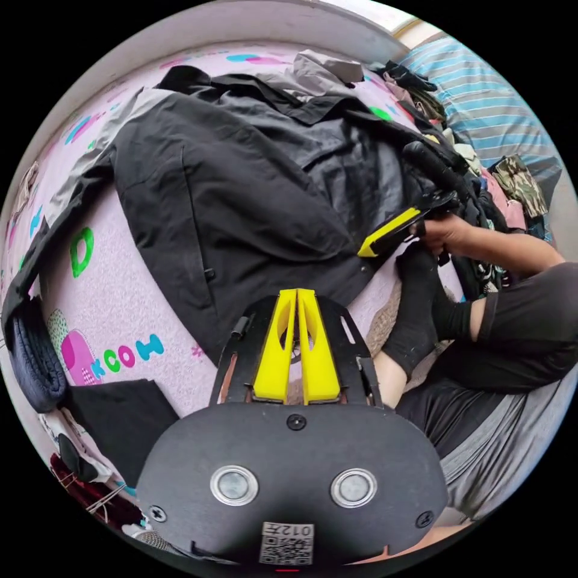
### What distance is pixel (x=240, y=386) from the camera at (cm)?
It's roughly 6.2 centimeters from the lens.

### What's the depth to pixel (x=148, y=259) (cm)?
20.8 centimeters.

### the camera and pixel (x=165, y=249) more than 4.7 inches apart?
yes

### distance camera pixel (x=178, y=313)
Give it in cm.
Close to 22.6 centimeters.

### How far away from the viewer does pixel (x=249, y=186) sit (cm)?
Its depth is about 24.9 centimeters.

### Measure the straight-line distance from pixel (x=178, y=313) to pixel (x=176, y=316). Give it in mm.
roughly 22 millimeters

